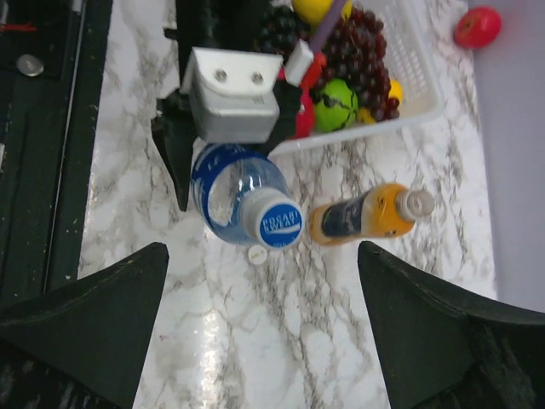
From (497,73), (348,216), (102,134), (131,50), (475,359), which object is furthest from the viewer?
(497,73)

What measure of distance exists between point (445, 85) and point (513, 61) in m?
0.123

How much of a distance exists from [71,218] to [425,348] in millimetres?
461

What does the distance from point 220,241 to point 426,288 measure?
1.343 ft

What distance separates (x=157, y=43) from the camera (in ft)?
1.649

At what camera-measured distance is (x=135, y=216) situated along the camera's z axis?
0.451m

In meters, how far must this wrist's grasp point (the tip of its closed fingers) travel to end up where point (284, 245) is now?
0.034

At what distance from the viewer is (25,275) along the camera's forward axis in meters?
0.402

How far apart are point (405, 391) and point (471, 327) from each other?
45 mm

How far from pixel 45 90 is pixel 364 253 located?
49.2 cm

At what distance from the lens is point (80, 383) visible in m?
0.083

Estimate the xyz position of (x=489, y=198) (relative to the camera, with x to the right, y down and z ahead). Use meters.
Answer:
(0.428, -0.015, 0.660)

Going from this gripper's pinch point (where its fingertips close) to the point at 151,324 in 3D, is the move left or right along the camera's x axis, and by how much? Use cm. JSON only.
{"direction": "left", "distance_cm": 4.2}

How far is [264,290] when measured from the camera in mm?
487

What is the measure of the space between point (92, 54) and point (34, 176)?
192 mm

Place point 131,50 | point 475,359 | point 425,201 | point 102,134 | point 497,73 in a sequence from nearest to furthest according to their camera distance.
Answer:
point 475,359 < point 425,201 < point 102,134 < point 131,50 < point 497,73

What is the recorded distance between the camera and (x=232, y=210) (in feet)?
0.664

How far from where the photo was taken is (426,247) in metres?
0.591

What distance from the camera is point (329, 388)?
49.2cm

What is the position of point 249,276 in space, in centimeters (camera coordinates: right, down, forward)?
(-3.7, 10.1, 48.4)

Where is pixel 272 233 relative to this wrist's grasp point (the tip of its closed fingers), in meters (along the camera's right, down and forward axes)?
(0.005, -0.006, 0.026)

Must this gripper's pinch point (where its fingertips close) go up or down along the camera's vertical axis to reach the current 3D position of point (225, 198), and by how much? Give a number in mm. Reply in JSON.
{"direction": "up", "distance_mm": 25}

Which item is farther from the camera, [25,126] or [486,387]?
[25,126]

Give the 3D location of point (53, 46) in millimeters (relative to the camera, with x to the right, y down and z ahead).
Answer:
(-302, -217, 450)

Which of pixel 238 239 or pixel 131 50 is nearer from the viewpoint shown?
pixel 238 239

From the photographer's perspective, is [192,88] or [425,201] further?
[425,201]

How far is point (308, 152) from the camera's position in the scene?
0.550m
